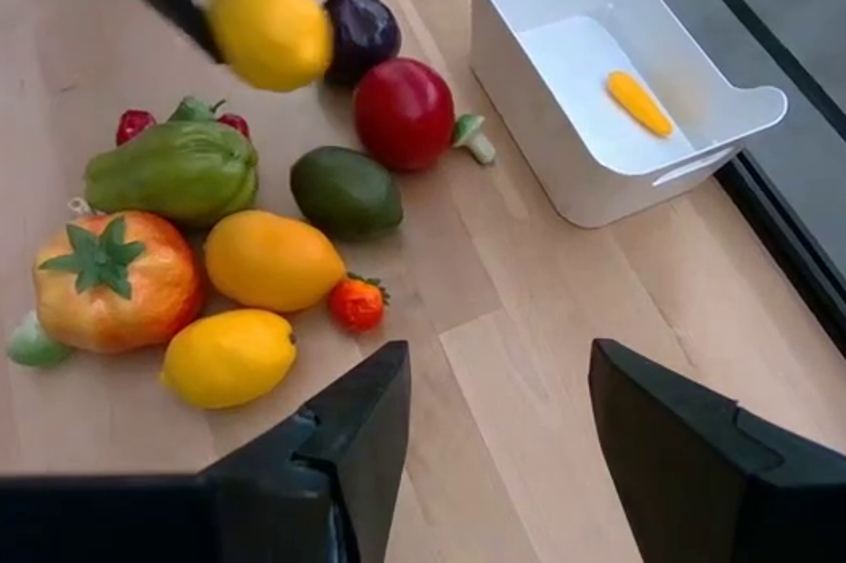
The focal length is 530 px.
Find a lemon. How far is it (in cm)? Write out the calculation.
Position in the image: (230, 356)
Edge pixels: (160, 376), (293, 343)
Size in pixels = sqrt((293 - 160)^2 + (376 - 343)^2) = 137 px
Physical size: about 6.9 cm
Depth = focal length * physical size / size in pixels = 530 * 6.9 / 137 = 26.7 cm
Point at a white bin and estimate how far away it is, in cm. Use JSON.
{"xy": [557, 34], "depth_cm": 43.0}
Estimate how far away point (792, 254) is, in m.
0.360
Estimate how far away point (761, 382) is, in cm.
33.2
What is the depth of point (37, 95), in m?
0.374
